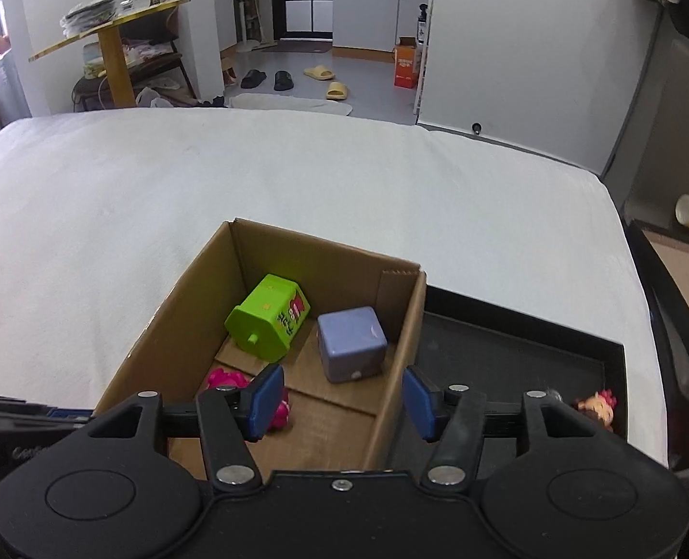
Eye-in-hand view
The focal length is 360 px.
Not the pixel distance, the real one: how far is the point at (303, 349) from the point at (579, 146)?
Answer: about 59.7in
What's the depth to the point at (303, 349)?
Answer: about 10.8in
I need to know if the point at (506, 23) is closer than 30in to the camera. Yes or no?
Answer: no
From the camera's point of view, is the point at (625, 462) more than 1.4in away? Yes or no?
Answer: yes
